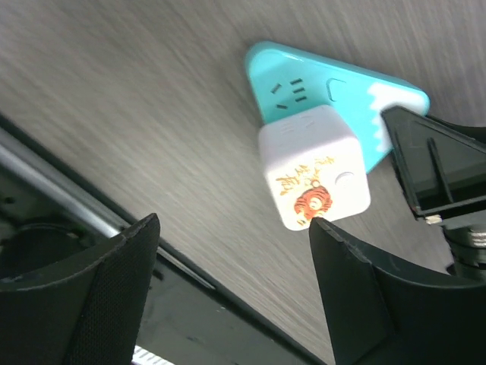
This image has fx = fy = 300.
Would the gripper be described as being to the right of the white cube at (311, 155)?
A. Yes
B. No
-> B
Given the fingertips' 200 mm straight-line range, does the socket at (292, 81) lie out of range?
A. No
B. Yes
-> A
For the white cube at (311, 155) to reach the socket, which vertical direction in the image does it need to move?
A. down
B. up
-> B
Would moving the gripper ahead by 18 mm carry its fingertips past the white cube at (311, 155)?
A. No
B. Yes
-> A
